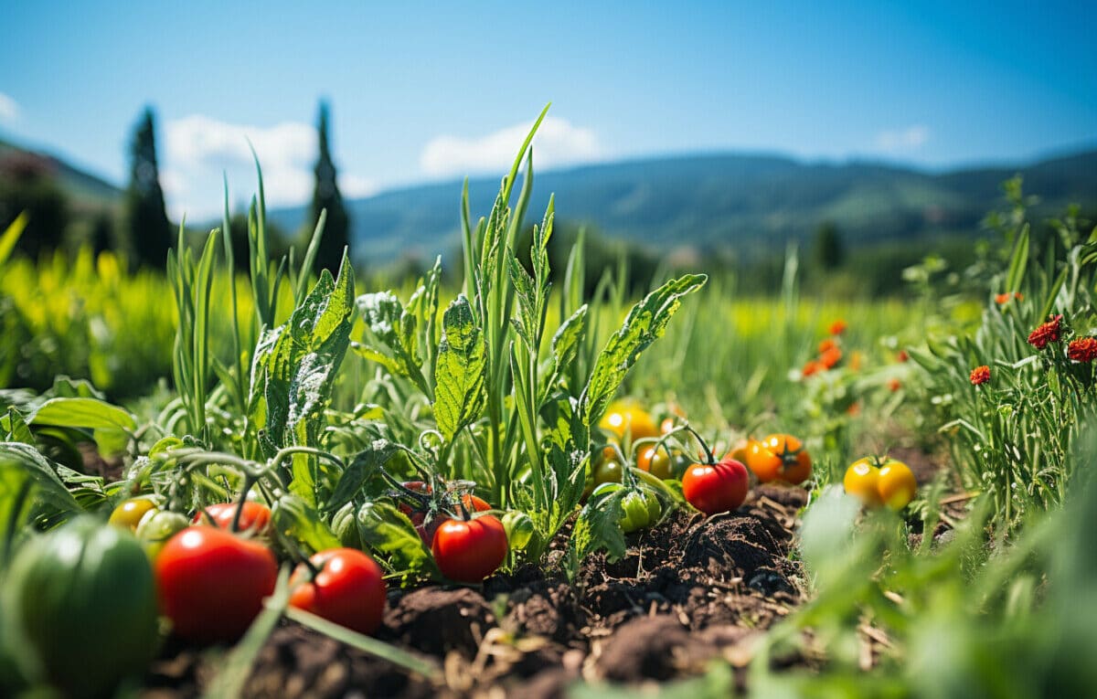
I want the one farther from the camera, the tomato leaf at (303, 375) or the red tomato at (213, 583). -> The tomato leaf sits farther back.
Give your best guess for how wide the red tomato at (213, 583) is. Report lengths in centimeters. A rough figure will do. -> I'd say 6cm.
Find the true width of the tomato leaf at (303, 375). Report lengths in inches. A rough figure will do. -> Just about 2in.
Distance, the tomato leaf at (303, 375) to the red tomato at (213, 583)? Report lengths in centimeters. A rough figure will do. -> Close to 18cm.
